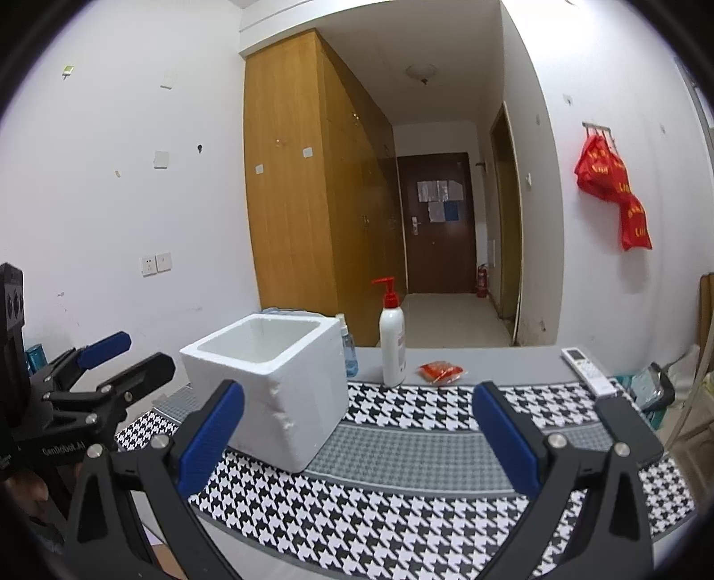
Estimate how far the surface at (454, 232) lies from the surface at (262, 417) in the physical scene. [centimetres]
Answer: It's about 384.2 centimetres.
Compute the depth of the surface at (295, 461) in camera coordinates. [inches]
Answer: The surface at (295, 461) sits about 11.5 inches away.
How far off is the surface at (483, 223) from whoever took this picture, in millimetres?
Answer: Around 3454 millimetres.
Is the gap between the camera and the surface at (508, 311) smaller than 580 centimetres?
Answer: yes
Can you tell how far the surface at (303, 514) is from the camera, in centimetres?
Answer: Maybe 23.9 centimetres.
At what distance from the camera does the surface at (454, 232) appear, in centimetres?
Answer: Around 363.5 centimetres.
